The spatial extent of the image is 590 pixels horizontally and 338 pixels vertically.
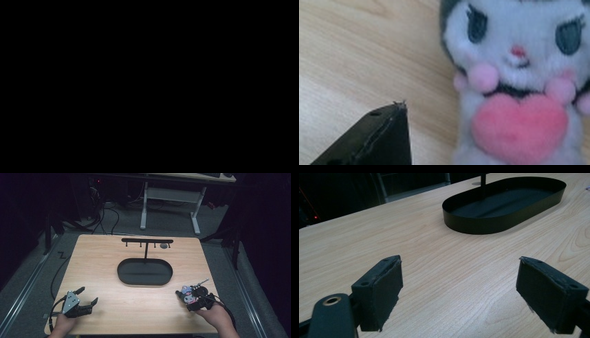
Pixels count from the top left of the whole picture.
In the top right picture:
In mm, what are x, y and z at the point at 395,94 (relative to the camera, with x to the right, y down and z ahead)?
(-22, 6, 152)

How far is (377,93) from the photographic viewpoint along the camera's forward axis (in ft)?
0.499

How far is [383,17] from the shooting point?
153 millimetres

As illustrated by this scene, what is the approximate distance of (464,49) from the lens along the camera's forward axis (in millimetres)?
109

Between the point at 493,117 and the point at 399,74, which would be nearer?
the point at 493,117

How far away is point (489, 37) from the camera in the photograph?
0.105 metres

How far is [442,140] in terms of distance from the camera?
0.149m

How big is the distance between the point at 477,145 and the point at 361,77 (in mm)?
72

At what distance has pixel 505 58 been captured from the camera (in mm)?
104

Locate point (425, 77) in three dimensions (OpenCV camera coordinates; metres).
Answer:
(-0.008, -0.002, 0.150)

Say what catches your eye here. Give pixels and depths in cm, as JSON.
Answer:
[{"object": "plush", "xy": [529, 74], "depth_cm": 10.2}]

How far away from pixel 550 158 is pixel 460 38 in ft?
0.163

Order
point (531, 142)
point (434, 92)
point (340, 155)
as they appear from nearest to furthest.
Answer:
point (340, 155) → point (531, 142) → point (434, 92)

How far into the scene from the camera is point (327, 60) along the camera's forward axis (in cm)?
15.5

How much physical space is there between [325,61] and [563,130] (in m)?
0.111

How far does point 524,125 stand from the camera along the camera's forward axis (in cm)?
9.6

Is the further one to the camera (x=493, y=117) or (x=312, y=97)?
(x=312, y=97)

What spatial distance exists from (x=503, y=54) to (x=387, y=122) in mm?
43
